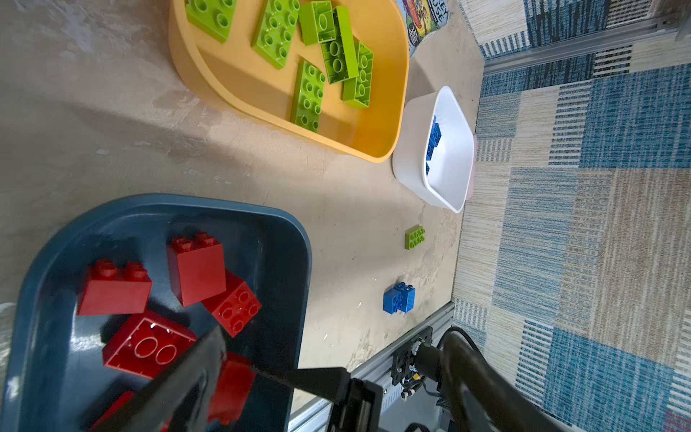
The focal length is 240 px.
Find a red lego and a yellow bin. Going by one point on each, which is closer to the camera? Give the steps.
Red lego: at (116, 291), depth ≈ 14.4 cm
Yellow bin: at (226, 74), depth ≈ 20.2 cm
Compare the depths: 14.4 < 20.2
Closer to the camera: red lego
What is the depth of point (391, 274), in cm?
45.1
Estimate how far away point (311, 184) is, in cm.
28.5
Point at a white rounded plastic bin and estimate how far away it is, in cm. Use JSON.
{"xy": [428, 105], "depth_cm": 37.8}
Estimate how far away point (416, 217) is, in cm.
50.5
